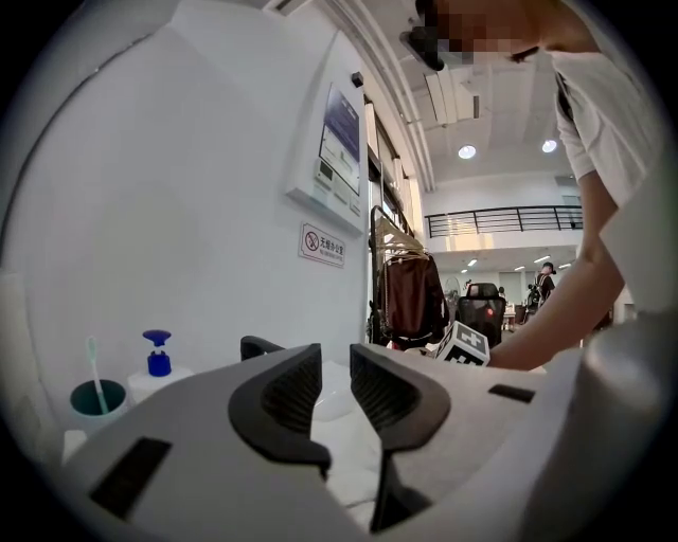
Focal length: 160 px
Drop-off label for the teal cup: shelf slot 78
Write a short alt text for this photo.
Fisheye view from a gripper with black jaws beside a white wall, with a person leaning in and an office behind.
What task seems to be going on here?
A gripper seems to be being used at a spot with a cup, a toothbrush and a pump bottle, perhaps to handle or tidy them.
I need to know if the spot at pixel 353,315 is closer than 1 m to the camera. (yes/no)
yes
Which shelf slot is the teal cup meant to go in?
Shelf slot 78
How far is the coat rack @ 408,291 from the spot at pixel 378,321 (meters)? Digits only.
0.672
distance camera the spot at pixel 355,230
In meters, please. Digits only.
0.712
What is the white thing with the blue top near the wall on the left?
A pump bottle
Is the coat rack @ 408,291 nearer the camera than the spot at pixel 456,191, or is it the reverse?
coat rack @ 408,291
